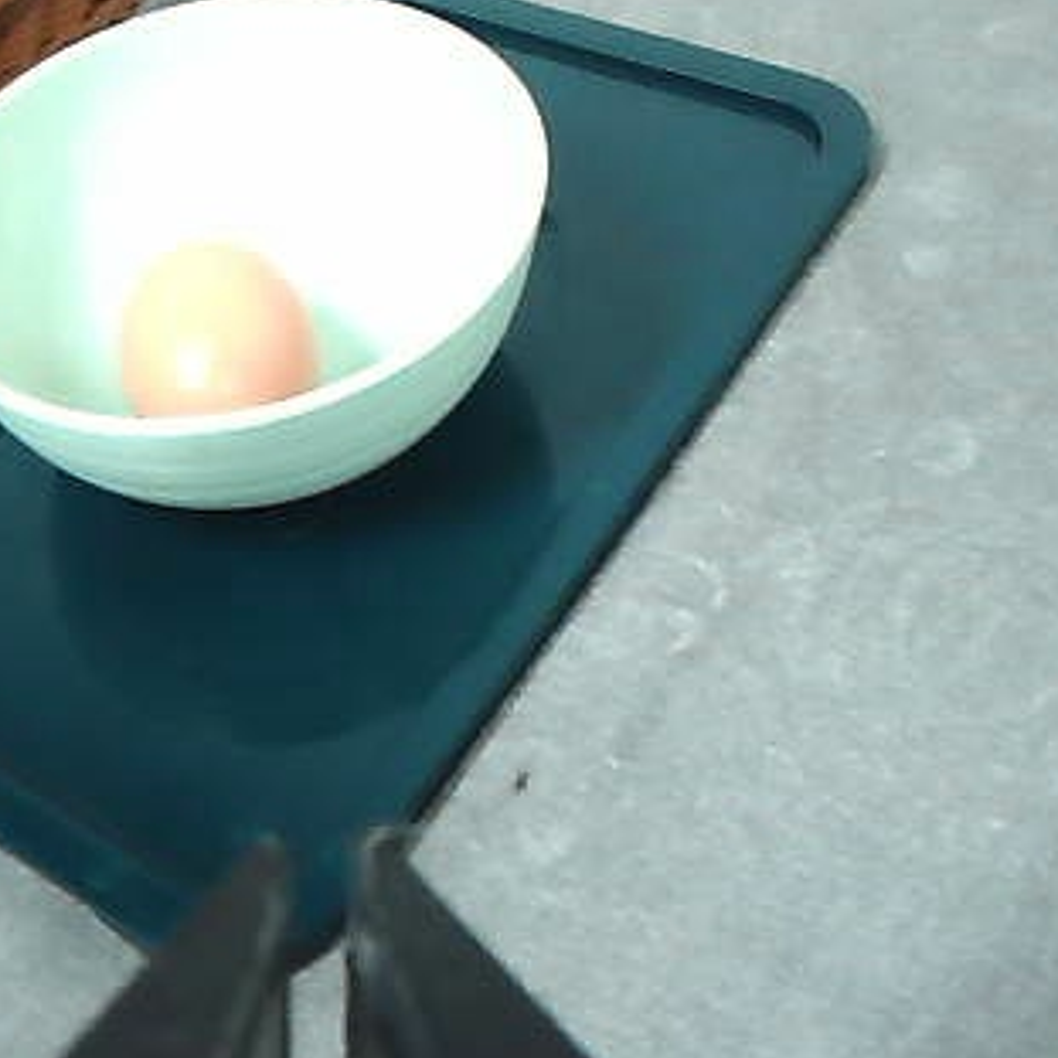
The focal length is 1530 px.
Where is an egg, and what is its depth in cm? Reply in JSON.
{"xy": [212, 328], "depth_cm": 34.6}
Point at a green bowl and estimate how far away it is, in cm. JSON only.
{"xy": [341, 134], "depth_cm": 35.8}
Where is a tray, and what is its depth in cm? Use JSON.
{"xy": [137, 692], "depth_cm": 31.4}
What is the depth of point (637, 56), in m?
0.404
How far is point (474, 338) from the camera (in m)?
0.292
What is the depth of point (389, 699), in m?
0.303
